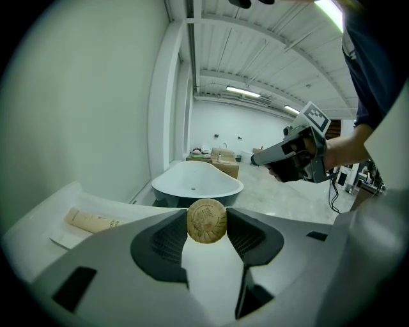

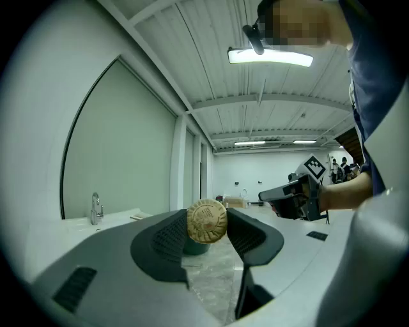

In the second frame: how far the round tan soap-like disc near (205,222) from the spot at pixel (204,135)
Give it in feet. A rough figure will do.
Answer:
11 ft
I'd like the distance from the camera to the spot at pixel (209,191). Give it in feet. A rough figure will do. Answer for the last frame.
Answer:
12 ft
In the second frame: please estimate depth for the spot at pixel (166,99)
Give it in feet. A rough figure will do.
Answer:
5 ft
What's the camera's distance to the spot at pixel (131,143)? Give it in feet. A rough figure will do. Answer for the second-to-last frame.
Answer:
2 ft
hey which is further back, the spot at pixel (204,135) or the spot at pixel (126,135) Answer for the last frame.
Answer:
the spot at pixel (204,135)
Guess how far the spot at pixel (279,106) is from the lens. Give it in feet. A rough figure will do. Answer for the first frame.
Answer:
11 ft
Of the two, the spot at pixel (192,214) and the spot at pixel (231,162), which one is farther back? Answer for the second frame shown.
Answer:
the spot at pixel (231,162)
